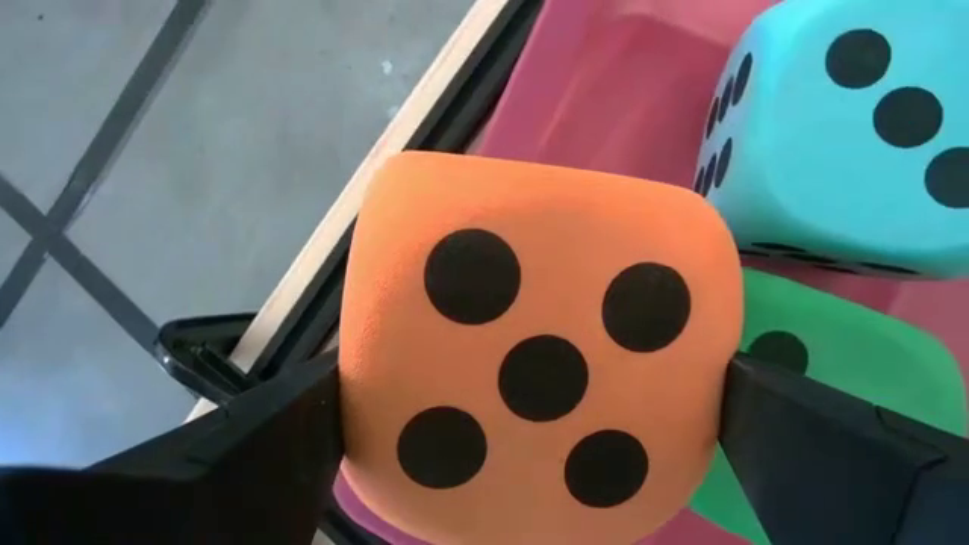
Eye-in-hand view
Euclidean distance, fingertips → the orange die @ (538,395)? 1.8 centimetres
